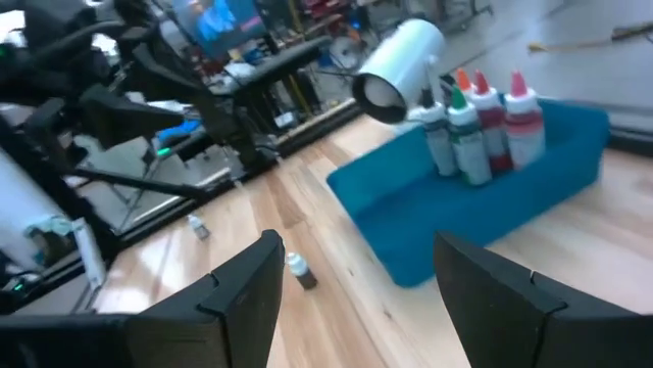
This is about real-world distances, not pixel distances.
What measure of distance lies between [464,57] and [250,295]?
392.2 centimetres

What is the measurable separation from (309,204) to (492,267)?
0.47 m

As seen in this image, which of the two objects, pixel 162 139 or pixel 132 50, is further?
pixel 162 139

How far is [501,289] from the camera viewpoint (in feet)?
0.23

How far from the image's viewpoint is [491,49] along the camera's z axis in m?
3.42

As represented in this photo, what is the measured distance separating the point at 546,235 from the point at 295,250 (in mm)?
291

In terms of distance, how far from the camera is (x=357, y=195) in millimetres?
457

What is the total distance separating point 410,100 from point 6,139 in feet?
2.35

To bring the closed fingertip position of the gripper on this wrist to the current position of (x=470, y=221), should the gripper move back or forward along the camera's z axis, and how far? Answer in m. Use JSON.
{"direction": "forward", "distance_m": 0.187}

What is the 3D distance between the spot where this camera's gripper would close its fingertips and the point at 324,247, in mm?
328

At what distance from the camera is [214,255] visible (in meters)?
0.54

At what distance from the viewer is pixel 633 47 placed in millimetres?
2232

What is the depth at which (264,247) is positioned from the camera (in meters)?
0.09

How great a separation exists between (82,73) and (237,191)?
44.5 centimetres

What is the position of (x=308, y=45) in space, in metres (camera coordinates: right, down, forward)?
(-0.075, -0.560, 1.317)

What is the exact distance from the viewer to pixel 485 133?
14.72 inches

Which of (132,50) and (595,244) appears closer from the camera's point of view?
(595,244)

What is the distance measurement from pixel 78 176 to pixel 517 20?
4406 millimetres

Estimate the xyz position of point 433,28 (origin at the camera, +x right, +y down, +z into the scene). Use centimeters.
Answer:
(17.6, -26.1, 54.5)

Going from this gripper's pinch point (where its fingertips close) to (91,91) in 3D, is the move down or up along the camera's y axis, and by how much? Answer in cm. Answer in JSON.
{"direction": "up", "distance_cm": 10.0}

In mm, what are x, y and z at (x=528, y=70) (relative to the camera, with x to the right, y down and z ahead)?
(1636, -941, 2664)

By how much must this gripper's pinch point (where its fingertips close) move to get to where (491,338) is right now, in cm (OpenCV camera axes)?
(2.7, 1.7, -3.4)

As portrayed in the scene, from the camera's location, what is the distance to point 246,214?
614 mm

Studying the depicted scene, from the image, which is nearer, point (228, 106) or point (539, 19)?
point (228, 106)

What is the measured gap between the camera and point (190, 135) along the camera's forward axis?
119.9 cm

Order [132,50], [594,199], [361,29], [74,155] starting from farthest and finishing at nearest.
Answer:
1. [361,29]
2. [132,50]
3. [594,199]
4. [74,155]

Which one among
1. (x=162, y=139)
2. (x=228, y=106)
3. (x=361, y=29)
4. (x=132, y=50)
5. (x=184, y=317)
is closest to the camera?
(x=184, y=317)
